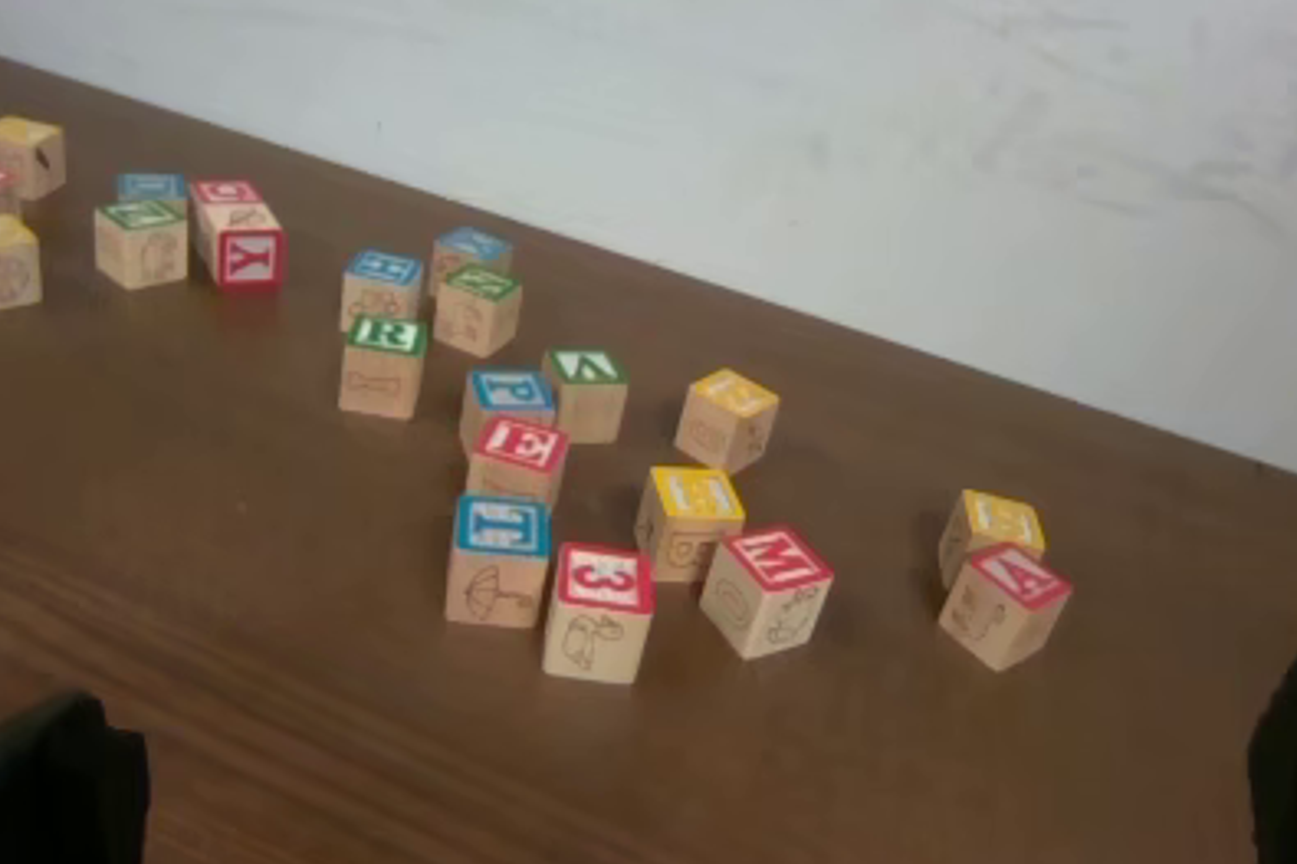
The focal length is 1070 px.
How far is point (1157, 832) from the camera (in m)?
0.338
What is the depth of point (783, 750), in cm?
33.4
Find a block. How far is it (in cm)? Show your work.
Position in the image: (602, 606)
Opposite edges: (592, 677), (608, 550)
Size in the image = √((608 - 592)² + (677 - 550)²) = 128 px
Physical size ≈ 4.0 cm
Depth = focal length × physical size / size in the image = 1070 × 4.0 / 128 = 33.4 cm
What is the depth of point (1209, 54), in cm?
52.2
